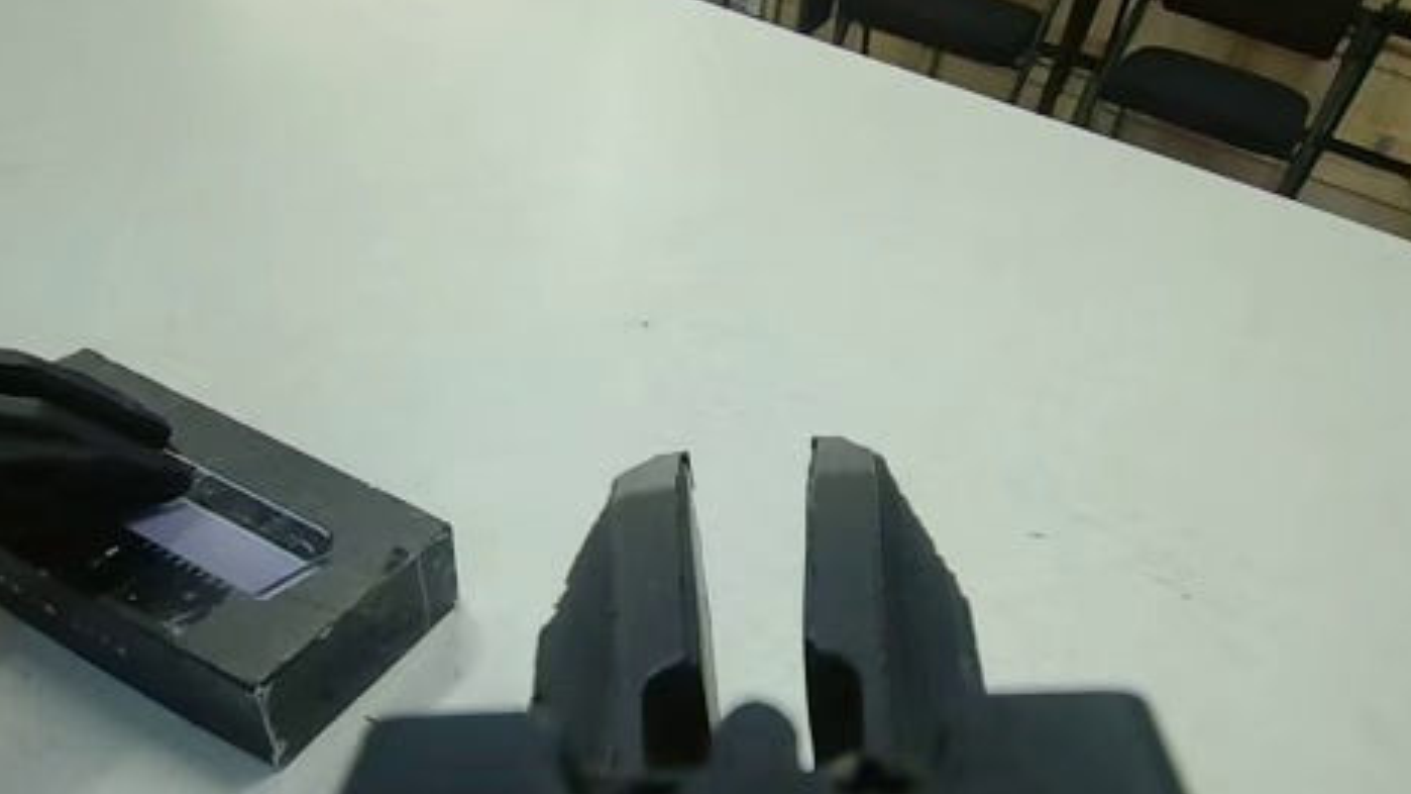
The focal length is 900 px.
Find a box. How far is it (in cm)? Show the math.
Position in the image: (292, 634)
Opposite edges: (123, 681), (264, 434)
Apparent size = sqrt((264 - 123)^2 + (681 - 434)^2) = 284 px
Physical size: about 6.0 cm
Depth = focal length * physical size / apparent size = 900 * 6.0 / 284 = 19.0 cm
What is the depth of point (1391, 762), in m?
0.23
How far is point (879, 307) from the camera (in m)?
0.36
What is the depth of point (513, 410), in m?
0.27
